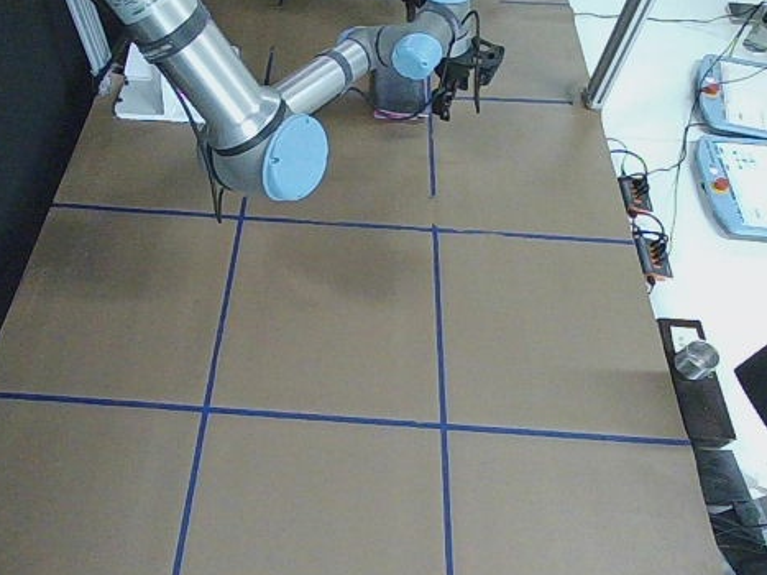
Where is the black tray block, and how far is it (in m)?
(702, 404), 1.066 m
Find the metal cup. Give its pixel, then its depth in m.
(693, 360), 1.080 m
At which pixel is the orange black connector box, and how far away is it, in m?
(634, 188), 1.382 m
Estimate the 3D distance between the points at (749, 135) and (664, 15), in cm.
53.6
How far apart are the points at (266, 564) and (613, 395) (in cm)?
63.5
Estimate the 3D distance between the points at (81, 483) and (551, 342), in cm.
83.1
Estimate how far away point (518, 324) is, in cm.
111.5
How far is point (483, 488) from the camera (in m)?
0.953
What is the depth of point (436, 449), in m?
0.986
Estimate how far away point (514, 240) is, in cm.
122.5
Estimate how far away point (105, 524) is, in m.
0.920
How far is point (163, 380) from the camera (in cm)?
105.5
